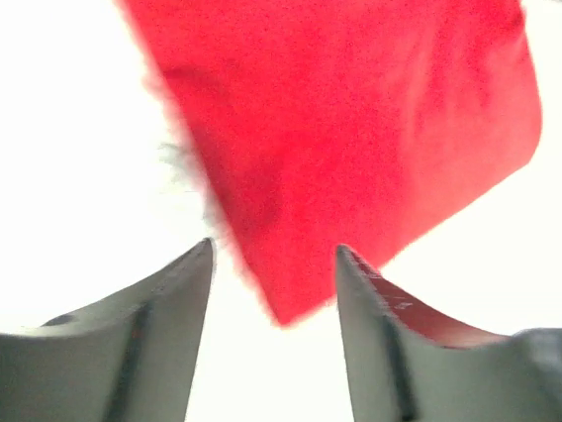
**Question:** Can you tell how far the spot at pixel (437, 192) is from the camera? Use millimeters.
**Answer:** 290 millimeters

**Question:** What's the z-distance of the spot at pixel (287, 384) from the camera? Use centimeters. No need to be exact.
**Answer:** 27 centimeters

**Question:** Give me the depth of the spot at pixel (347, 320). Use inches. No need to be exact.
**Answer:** 5 inches

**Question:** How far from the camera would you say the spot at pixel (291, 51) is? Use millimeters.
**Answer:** 218 millimeters

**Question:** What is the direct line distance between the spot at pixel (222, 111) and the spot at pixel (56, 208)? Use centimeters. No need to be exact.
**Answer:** 10 centimeters

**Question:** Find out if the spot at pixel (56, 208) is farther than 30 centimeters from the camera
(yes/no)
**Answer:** no

